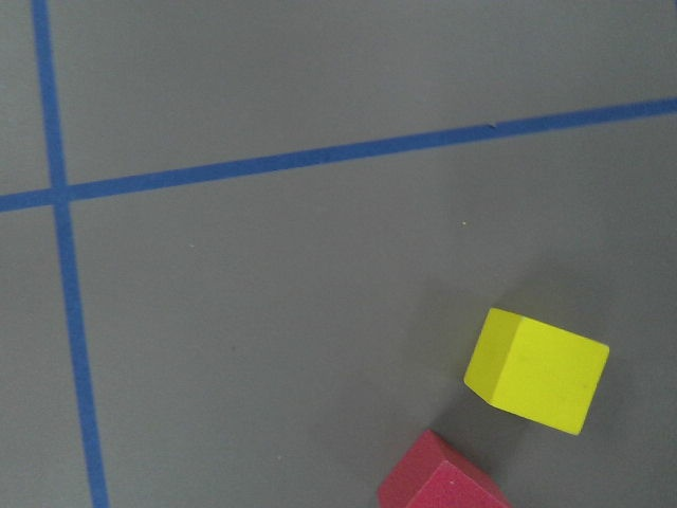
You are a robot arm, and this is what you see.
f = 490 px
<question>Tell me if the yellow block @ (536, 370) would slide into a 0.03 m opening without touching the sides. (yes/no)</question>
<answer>no</answer>
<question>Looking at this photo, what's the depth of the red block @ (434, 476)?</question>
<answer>0.255 m</answer>
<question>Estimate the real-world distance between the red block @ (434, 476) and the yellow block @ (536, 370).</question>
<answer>0.076 m</answer>
